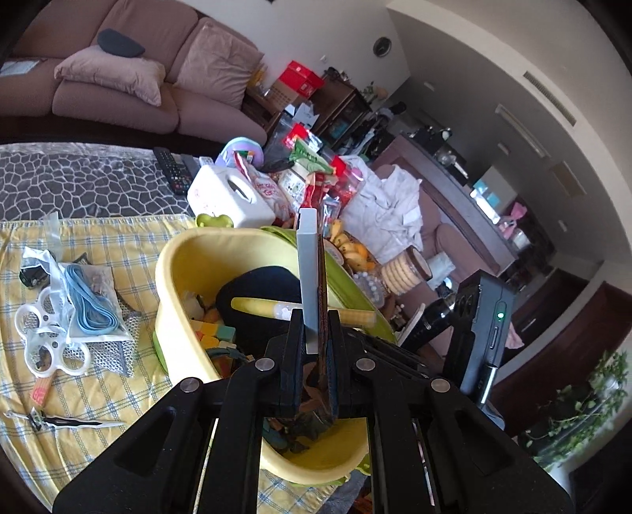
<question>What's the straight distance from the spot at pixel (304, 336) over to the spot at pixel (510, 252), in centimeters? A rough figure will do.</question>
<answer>approximately 212 centimeters</answer>
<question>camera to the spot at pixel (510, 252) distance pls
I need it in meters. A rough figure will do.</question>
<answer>approximately 1.50 meters</answer>
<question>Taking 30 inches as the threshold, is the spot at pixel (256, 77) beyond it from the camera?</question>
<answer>yep</answer>
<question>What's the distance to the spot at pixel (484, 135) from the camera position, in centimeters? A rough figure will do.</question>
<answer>approximately 276 centimeters</answer>
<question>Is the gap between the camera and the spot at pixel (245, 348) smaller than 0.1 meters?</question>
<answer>nope</answer>
